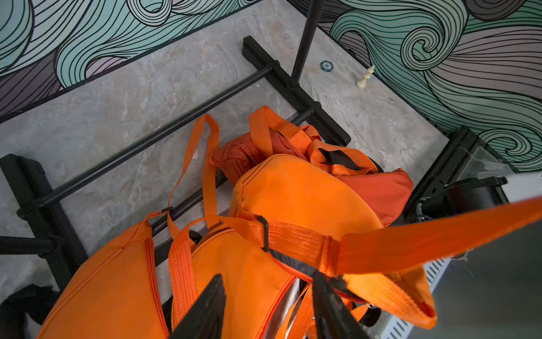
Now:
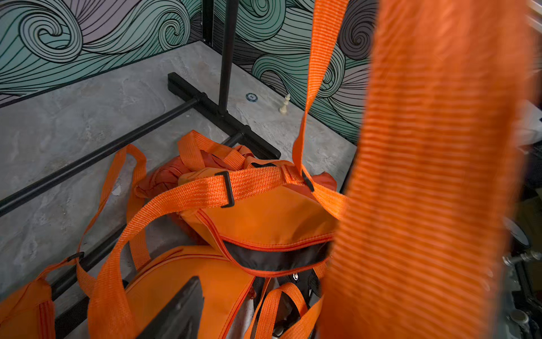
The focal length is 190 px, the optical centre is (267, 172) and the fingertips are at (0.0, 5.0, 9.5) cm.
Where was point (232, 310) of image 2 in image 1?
[282, 288]
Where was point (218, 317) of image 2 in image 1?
[271, 290]
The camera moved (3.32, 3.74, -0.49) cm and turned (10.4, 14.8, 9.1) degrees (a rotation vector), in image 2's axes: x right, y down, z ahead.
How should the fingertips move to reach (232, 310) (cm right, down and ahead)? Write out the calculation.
Match in image 1: (282, 288)
Lens distortion: small
Without the rotation = (282, 288) rotated by (-10.4, -14.8, -9.1) degrees = (255, 341)
Shift in y = 341 - 310 = 31 px
Pixels from centre = 341 - 172 = 169 px
Depth = (focal length × move down - pixels from centre × move ahead) / shift = (190 × 3.74 - 169 × (-0.49)) / 31 = (710.6 - (-82.81)) / 31 = 793.41 / 31 = 25.6 cm
Right of the camera ≈ -4.7 cm
Down from the camera ≈ 17.3 cm
Offset = (right, down, depth) - fingertips = (-4.7, 17.3, 25.6) - (0.0, 5.0, 9.5) = (-4.7, 12.3, 16.1) cm
Is that point where the fingertips would close? no
